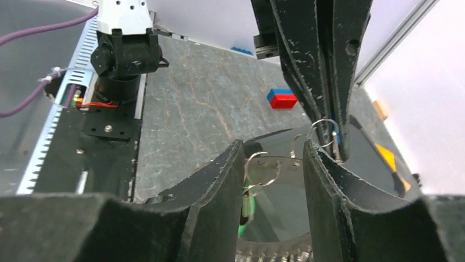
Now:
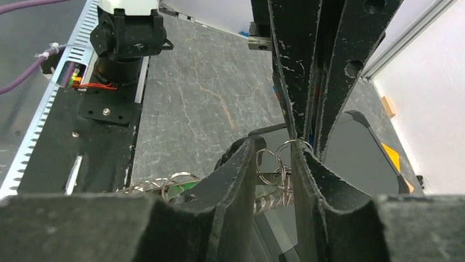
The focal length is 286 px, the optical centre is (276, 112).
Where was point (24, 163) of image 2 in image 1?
[33, 181]
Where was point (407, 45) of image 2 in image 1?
[393, 50]
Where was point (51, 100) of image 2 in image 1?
[56, 121]
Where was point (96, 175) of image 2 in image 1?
[101, 189]
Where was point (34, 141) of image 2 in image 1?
[41, 159]
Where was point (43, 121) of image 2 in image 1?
[48, 140]
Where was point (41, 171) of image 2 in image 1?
[50, 187]
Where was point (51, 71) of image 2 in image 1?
[54, 94]
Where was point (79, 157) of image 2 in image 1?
[85, 172]
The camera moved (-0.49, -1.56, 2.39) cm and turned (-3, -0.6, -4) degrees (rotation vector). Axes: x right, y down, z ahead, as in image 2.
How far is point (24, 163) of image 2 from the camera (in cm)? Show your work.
Match in image 1: (33, 181)
Lens distortion: small
Corrected for the turn = (33, 181) rotated by (3, 0.6, 4) degrees = (37, 148)
Parallax in y = 148 - 163 = -15 px
Pixels from centre = 148 - 112 = 36 px
Depth = (focal length · move down - pixels from centre · move ahead) / parallax = (286 · (-1.56) - 36 · 2.39) / (-15) = (-446.16 - 86.04) / (-15) = -532.2 / (-15) = 35.5 cm
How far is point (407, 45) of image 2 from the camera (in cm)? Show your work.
Match in image 1: (393, 50)
Lens distortion: small
Corrected for the turn = (393, 50) rotated by (3, 0.6, 4) degrees = (403, 42)
Parallax in x = 403 - 407 = -4 px, too small to triangulate
Depth by eye ≈ 91.9 cm
